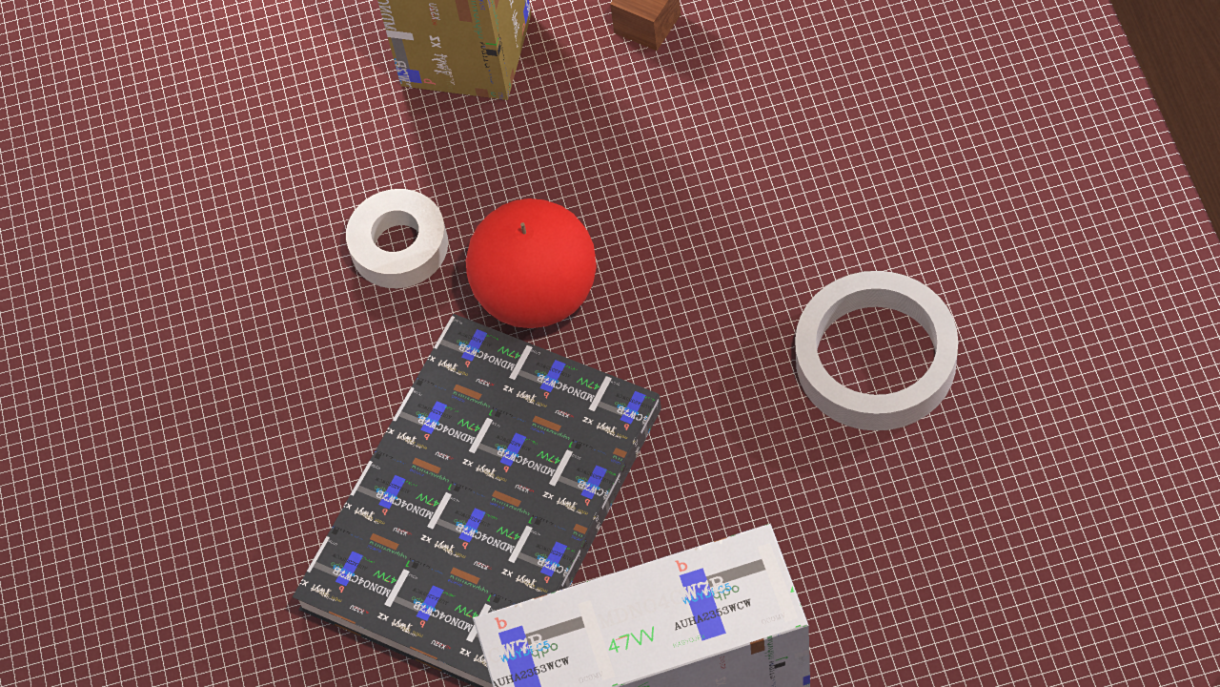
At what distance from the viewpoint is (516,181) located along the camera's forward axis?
1657 mm

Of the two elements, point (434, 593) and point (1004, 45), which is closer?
point (434, 593)

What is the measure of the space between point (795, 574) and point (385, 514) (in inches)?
10.04

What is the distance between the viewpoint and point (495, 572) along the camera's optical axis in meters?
1.500

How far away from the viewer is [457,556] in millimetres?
1507

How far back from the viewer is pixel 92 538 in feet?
5.106

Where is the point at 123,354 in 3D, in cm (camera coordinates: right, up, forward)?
(-31.9, -0.7, 161.8)

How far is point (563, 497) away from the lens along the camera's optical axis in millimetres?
1520

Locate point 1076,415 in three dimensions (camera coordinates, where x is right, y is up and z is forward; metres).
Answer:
(0.292, -0.045, 1.542)

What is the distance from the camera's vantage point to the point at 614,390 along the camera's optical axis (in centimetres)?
155.2

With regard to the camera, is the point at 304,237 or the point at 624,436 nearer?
the point at 624,436

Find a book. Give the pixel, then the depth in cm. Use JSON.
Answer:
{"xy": [477, 496], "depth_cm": 152.5}

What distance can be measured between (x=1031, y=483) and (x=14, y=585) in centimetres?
63.7

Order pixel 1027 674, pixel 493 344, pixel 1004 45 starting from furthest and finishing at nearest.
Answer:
pixel 1004 45 → pixel 493 344 → pixel 1027 674

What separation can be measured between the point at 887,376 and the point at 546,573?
0.255 meters

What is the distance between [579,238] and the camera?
155.9 centimetres

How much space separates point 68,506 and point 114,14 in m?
0.383

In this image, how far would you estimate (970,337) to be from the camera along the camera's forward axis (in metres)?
1.574
